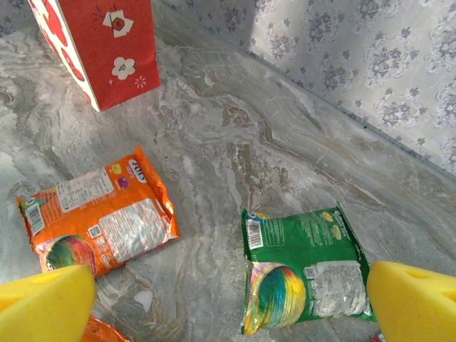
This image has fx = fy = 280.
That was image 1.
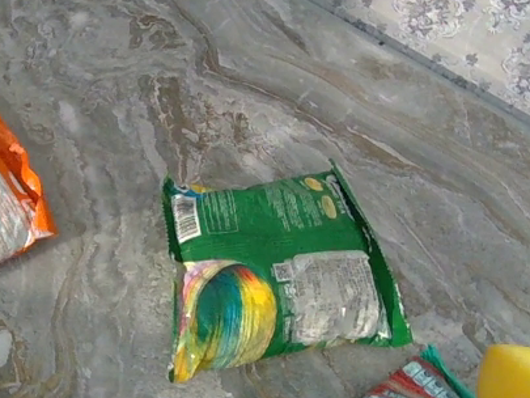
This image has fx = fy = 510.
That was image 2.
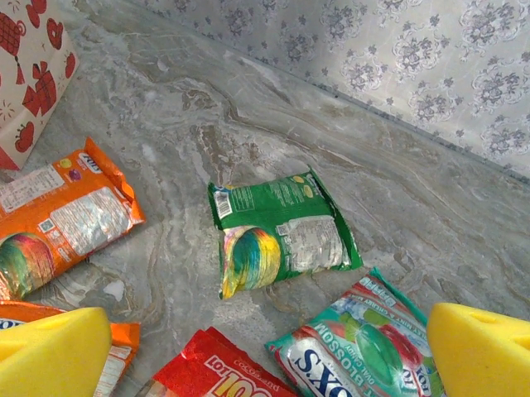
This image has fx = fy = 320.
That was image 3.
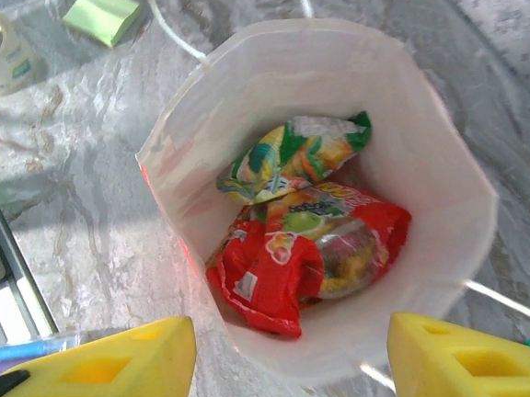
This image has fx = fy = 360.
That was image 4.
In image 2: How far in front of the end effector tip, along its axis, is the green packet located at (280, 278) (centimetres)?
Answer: Approx. 18.6 cm
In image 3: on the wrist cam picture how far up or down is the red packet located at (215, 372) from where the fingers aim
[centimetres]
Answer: Down by 16.1 cm
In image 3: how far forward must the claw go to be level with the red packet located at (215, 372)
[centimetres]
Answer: Approx. 10.2 cm
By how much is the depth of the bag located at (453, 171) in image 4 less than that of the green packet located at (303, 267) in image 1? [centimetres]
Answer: 6.0 cm
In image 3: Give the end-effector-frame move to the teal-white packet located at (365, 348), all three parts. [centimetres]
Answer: Right by 8.8 cm, down by 17.1 cm and forward by 13.2 cm
